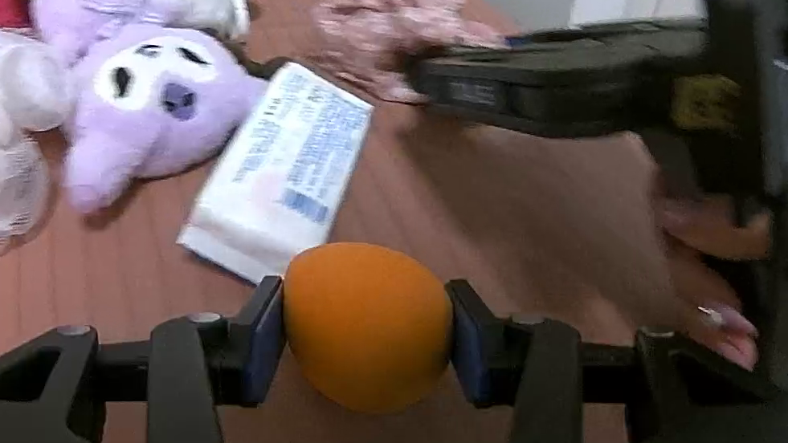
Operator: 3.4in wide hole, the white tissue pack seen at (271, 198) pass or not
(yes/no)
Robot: yes
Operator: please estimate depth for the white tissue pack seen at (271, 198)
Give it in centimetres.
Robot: 18.9cm
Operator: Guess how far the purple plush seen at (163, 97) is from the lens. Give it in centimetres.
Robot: 21.2cm
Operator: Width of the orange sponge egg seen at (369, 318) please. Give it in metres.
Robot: 0.036m
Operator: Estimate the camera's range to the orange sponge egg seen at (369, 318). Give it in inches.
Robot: 4.8in
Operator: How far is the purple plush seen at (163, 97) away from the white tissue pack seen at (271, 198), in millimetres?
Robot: 60mm
